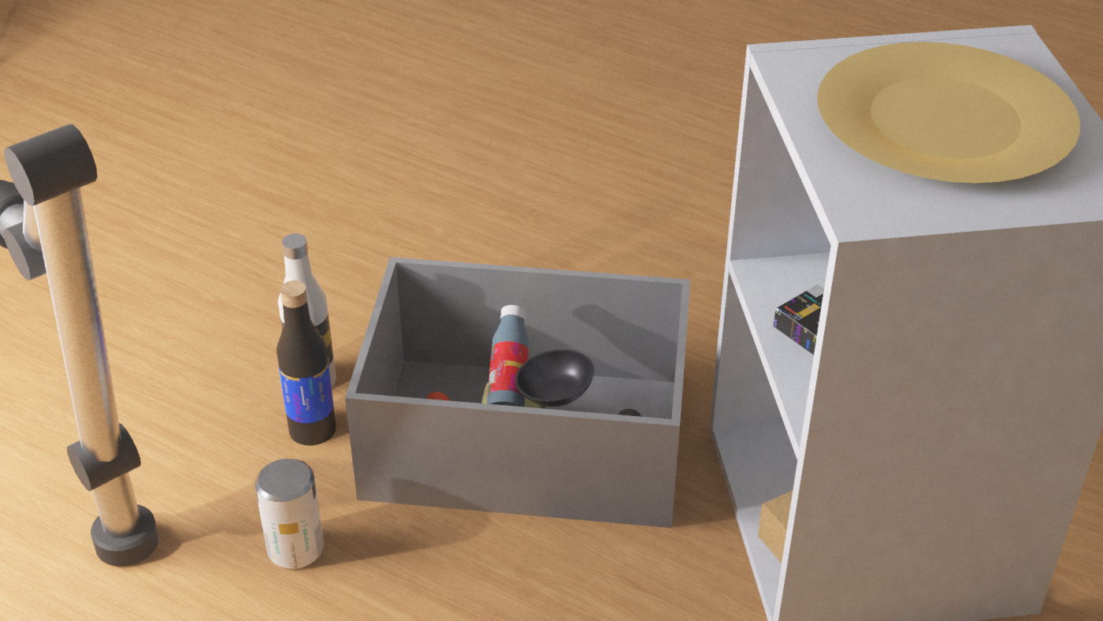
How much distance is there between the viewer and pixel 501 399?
177.5 centimetres

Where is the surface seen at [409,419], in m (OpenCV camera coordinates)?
(-0.162, 0.125, 1.726)

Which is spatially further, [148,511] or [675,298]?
[675,298]

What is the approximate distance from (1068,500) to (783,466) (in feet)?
1.228

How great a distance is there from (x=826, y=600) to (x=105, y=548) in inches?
31.94

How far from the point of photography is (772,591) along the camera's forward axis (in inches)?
66.97

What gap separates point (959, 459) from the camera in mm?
1510

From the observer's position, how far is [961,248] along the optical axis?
132.8 cm

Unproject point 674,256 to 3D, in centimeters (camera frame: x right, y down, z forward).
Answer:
(17.9, -7.8, 218.9)

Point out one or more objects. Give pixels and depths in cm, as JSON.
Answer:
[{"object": "bottle", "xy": [508, 358], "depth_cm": 180.3}]

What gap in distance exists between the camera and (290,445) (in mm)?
1895

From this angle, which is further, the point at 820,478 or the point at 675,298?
the point at 675,298

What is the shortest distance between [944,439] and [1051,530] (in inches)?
8.44

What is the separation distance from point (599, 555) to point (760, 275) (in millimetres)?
376

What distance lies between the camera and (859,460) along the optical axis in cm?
149.0

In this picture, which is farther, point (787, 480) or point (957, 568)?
point (787, 480)

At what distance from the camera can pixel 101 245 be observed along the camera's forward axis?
220.5 centimetres

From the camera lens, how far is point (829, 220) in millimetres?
1329
